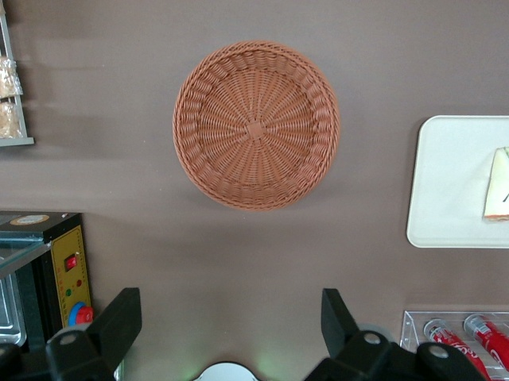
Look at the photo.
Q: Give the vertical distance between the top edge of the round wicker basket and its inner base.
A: Around 4.8 centimeters
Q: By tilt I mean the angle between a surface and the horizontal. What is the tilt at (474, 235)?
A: Around 0 degrees
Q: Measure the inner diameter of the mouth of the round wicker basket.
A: Around 27.8 centimeters
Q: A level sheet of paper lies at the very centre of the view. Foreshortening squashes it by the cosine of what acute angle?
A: Around 13 degrees
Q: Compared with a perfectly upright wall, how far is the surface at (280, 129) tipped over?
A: Around 90 degrees
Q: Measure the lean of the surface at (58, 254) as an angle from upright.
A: Around 0 degrees
